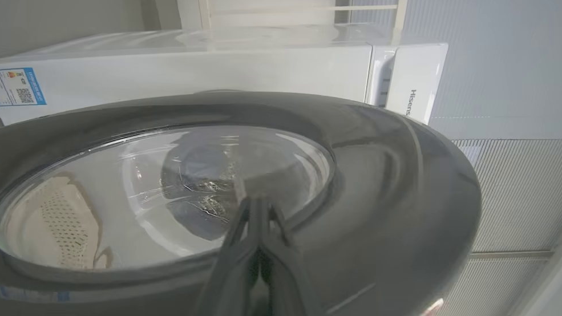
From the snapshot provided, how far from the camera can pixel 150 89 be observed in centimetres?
45.0

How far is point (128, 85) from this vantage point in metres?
0.449

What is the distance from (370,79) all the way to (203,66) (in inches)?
10.26

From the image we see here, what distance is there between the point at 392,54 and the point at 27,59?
59.7 centimetres

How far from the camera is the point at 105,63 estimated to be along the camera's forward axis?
43.1 centimetres

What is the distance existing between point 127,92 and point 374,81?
405mm

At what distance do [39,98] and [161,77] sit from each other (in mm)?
241

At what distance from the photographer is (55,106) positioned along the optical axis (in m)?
0.473

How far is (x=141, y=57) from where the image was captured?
42.5 cm

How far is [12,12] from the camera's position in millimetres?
476

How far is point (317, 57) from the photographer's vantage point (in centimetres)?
41.9

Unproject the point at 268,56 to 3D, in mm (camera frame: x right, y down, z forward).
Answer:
(-19, -155, 423)

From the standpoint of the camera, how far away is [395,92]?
17.56 inches

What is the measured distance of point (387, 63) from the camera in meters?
0.422

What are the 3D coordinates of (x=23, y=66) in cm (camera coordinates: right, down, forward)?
(-43.9, -15.6, 43.4)

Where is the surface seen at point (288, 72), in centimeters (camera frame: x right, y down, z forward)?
(1.2, -13.3, 43.3)
